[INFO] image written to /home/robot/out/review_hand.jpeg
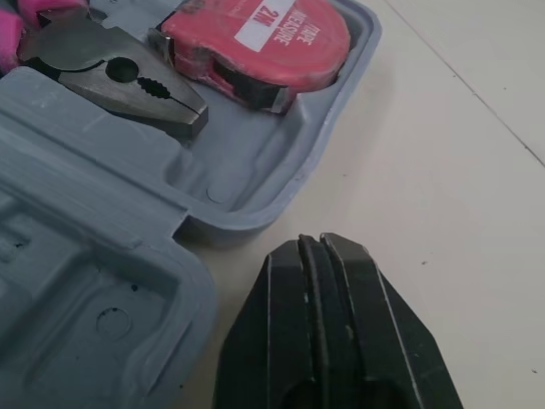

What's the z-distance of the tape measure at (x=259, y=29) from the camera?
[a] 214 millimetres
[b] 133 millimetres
b
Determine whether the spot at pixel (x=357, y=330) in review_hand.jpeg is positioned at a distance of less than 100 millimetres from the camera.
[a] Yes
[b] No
a
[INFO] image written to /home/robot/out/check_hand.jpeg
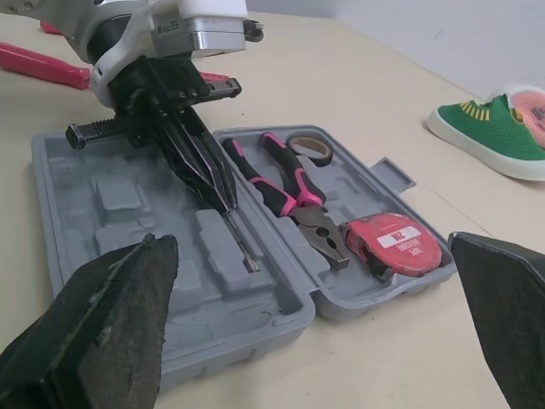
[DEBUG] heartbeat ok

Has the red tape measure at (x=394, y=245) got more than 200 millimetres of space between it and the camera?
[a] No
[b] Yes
b
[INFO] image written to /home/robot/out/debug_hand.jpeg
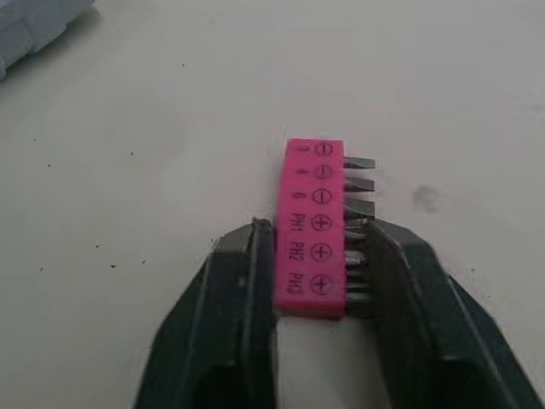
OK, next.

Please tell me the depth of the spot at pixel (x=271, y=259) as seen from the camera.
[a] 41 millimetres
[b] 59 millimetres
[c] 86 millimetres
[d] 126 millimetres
c
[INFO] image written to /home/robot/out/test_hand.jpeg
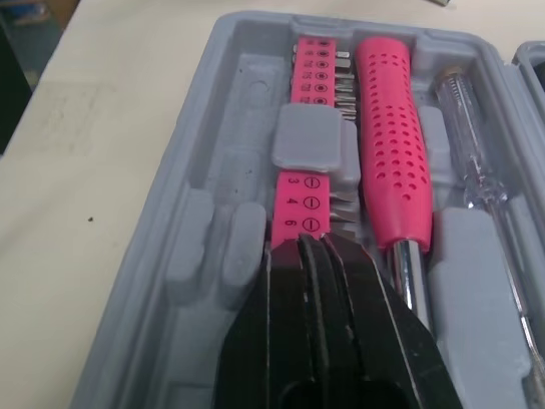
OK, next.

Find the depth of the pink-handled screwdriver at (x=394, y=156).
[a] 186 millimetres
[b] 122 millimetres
b
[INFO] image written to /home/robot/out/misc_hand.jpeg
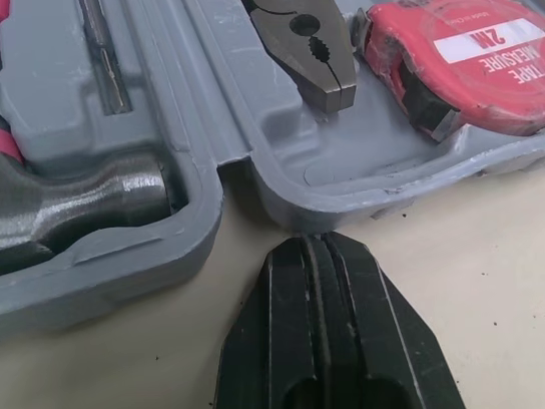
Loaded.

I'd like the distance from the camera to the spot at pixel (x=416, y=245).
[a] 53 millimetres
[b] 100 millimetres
b
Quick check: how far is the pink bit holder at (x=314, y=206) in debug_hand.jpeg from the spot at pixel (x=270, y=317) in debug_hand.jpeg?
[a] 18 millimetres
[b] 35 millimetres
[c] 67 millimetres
b
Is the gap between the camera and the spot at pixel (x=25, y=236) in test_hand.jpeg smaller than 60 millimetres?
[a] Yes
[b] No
b
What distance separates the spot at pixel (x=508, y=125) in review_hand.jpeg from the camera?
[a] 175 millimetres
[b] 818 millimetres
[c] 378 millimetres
a
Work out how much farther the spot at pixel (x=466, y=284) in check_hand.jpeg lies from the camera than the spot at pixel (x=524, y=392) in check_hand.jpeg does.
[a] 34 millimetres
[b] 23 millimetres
b
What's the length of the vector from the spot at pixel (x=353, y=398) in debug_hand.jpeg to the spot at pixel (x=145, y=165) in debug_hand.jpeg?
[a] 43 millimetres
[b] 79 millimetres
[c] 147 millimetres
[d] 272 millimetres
b
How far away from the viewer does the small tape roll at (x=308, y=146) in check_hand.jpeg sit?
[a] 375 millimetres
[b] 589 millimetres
a
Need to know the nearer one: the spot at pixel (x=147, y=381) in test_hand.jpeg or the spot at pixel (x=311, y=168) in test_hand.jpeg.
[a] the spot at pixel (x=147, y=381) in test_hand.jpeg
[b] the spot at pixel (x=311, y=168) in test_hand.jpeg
a
